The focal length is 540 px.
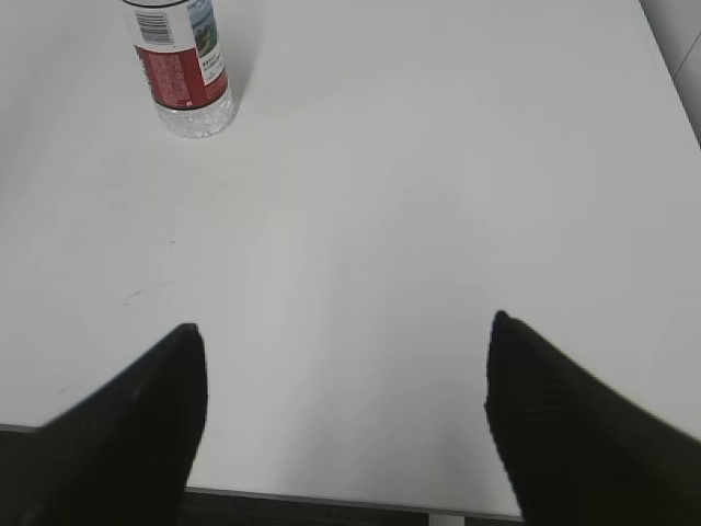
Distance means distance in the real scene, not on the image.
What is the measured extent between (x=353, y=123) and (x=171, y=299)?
22.0 centimetres

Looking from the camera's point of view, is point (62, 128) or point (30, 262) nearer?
point (30, 262)

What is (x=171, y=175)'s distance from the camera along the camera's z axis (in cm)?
43.8

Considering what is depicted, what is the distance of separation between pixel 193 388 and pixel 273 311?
0.262 meters

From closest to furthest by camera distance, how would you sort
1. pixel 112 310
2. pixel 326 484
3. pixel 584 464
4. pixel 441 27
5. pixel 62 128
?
pixel 584 464 → pixel 326 484 → pixel 112 310 → pixel 62 128 → pixel 441 27

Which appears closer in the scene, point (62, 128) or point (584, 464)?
point (584, 464)

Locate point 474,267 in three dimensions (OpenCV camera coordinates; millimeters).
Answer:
(89, 18, 395)

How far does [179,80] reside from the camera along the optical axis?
1.344 ft

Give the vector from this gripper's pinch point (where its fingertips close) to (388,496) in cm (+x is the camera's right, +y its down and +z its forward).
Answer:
(2.1, 11.8, 18.4)

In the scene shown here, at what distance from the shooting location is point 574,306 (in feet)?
1.243

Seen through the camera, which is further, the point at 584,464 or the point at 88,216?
the point at 88,216

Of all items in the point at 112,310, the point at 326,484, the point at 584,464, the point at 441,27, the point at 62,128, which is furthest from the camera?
the point at 441,27

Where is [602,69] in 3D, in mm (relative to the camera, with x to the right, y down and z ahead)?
(246, -171, 534)

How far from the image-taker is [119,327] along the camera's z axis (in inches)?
14.18

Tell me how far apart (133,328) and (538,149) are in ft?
1.159

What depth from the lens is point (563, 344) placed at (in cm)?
36.2

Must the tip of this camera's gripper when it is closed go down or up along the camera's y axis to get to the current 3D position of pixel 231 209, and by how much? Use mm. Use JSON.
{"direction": "up", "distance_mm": 51}

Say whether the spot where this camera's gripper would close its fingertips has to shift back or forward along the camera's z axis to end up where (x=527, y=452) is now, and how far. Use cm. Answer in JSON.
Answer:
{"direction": "back", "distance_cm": 2.1}

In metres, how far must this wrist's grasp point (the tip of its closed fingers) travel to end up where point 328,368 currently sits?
0.233

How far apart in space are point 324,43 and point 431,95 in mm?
127

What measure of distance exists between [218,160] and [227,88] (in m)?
0.061

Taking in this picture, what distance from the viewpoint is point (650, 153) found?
0.468 metres

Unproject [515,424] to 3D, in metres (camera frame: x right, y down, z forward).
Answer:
(0.031, 0.035, 0.105)

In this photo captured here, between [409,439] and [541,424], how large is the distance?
0.804ft

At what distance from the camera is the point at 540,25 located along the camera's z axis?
0.574 m

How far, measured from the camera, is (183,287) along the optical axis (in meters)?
0.379

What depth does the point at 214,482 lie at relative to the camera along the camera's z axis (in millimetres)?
307
